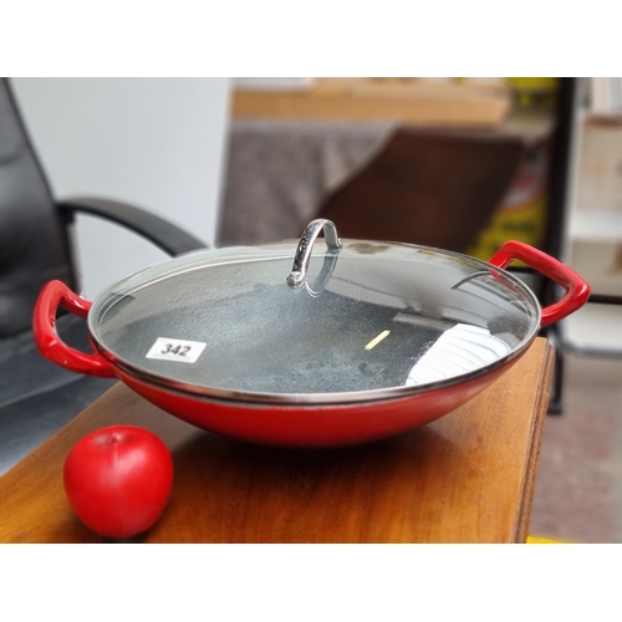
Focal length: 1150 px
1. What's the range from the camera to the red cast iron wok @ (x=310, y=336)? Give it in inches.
I'd estimate 37.1 inches.
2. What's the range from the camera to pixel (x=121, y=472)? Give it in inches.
I'd estimate 34.3 inches.
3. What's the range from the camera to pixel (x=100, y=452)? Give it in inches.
I'd estimate 34.6 inches.
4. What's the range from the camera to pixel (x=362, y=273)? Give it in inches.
I'd estimate 40.0 inches.
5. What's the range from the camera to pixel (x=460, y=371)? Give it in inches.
I'd estimate 35.9 inches.
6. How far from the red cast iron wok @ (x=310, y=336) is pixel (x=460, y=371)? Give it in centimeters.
12.6 centimeters or so.
